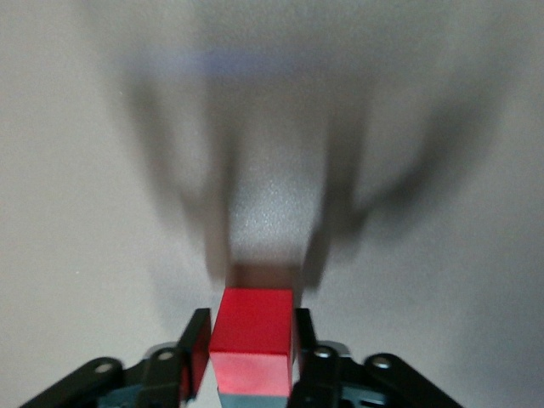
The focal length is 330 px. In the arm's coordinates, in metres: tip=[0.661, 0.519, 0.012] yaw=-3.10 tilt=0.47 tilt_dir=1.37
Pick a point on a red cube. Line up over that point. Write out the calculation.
Red cube: at (253, 332)
Where the gripper would land: (252, 325)
Offset right in the image ≈ 0.004 m
Offset up in the image ≈ 0.017 m, ignoring height (the point only appears below the landing spot because of the viewpoint)
Image right, in the arm's axes = (cos(yaw), sin(yaw)) = (cos(-3.10), sin(-3.10)) = (-0.999, -0.042)
Image up, in the arm's axes = (-sin(yaw), cos(yaw)) = (0.042, -0.999)
Move = offset right * image right + offset up * image up = 0.004 * (-0.999, -0.042) + 0.017 * (0.042, -0.999) = (-0.003, -0.017) m
New position = tip + move = (0.661, 0.519) + (-0.003, -0.017) = (0.658, 0.502) m
Distance to move = sqrt((-0.003)^2 + (-0.017)^2) = 0.017 m
Lined up before the move (within 0.02 m)? 0.017 < 0.02, so yes
